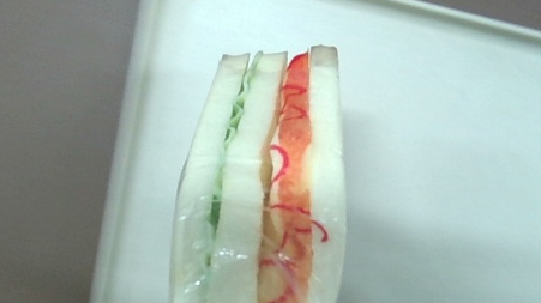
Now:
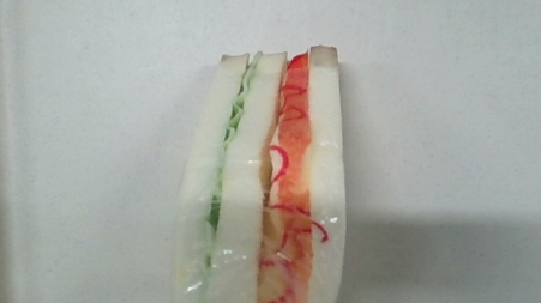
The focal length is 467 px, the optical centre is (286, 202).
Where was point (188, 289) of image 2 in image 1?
moved
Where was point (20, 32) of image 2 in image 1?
[185, 30]
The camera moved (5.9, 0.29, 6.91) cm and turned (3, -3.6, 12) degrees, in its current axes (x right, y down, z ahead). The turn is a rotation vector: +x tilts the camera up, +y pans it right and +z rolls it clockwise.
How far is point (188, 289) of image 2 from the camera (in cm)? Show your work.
Same point in image 1: it moved, so can't triangulate
Estimated depth ≈ 12.5 cm
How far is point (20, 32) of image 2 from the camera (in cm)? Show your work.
Same point in image 1: (185, 30)
Lens distortion: small
Without the rotation = (185, 30) rotated by (-3, 3.6, -12) degrees = (187, 80)
Disparity in x = 187 − 20 = 167 px
Pixels from centre = 187 − 286 = -99 px
Depth = (focal length × move right − pixels from centre × move ahead) / disparity = (467 × 5.9 − (-99) × 6.91) / 167 = (2755.3 − (-684.09)) / 167 = 3439.39 / 167 = 20.6 cm
